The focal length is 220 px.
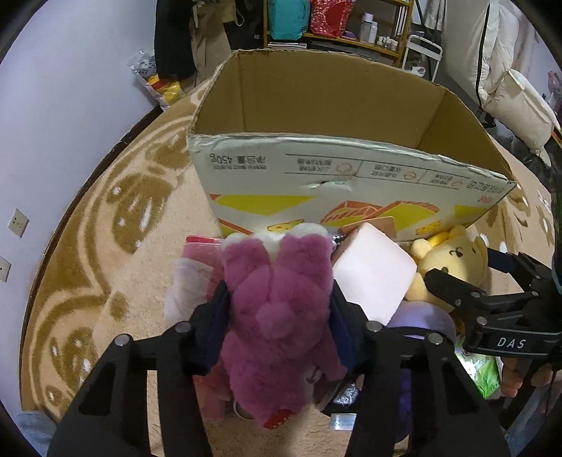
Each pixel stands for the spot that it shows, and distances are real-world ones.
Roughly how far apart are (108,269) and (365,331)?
0.753 feet

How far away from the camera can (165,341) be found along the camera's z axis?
0.06 m

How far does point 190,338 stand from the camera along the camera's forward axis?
0.07 m

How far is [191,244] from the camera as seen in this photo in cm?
15.0

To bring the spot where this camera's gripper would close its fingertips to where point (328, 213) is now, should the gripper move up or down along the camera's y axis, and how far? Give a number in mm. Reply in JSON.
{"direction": "up", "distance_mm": 45}

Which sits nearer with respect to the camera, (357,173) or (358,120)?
(357,173)

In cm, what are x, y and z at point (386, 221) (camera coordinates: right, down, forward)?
(8.1, -0.6, 14.7)

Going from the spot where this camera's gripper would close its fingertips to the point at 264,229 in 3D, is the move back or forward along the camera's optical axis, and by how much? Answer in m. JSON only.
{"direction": "forward", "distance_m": 0.026}

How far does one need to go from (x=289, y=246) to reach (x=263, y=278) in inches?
0.76

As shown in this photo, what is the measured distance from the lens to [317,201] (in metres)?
0.12

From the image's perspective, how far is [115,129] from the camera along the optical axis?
2.518ft

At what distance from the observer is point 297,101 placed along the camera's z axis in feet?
0.66

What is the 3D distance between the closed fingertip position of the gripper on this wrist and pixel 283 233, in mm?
40

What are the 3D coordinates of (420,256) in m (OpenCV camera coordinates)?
(0.118, 0.022, 0.151)

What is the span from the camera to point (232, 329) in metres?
0.10

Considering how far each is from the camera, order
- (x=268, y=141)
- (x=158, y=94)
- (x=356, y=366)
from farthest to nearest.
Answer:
1. (x=158, y=94)
2. (x=268, y=141)
3. (x=356, y=366)

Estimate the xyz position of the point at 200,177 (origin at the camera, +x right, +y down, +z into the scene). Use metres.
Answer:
(-0.040, -0.027, 0.105)

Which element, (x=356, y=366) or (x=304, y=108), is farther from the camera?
(x=304, y=108)

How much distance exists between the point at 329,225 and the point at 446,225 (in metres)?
0.12

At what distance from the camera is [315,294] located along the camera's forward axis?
0.308 ft

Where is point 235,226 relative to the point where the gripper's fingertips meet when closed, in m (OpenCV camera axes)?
(-0.030, -0.037, 0.024)

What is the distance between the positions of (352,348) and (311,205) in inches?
3.37

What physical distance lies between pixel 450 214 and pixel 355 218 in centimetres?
8.8

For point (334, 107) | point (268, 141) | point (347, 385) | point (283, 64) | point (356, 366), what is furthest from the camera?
point (334, 107)

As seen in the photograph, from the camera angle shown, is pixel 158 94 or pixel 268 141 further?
pixel 158 94

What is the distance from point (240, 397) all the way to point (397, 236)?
0.17 m

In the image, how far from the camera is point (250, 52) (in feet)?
0.49
